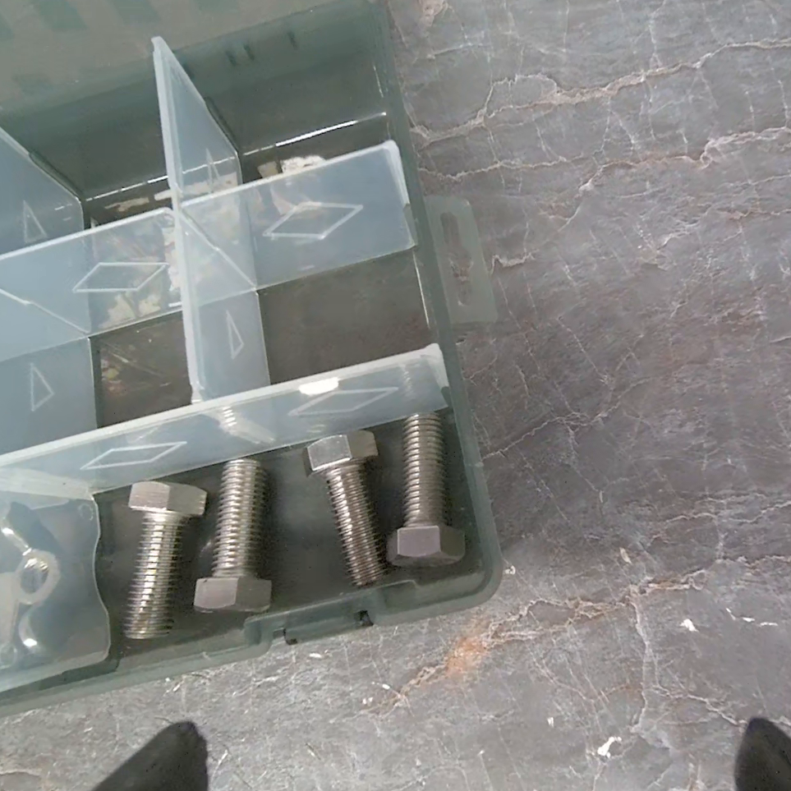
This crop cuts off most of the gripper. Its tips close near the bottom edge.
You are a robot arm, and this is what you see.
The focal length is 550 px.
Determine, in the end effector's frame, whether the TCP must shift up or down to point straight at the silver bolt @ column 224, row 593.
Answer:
down
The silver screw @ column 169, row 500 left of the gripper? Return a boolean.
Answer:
true
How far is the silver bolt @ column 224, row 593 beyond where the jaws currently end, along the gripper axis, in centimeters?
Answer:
8.2
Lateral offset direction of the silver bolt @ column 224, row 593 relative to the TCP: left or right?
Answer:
left
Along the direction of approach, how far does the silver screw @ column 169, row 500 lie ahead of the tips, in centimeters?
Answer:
10.3
